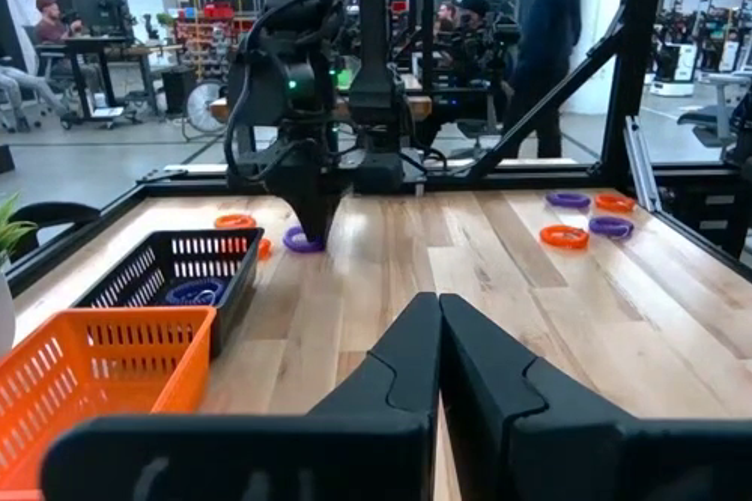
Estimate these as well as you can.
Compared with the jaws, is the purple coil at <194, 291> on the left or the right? left
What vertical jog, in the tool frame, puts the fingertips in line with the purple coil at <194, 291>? down: 15.3 cm
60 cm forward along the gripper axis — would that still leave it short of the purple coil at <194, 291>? no
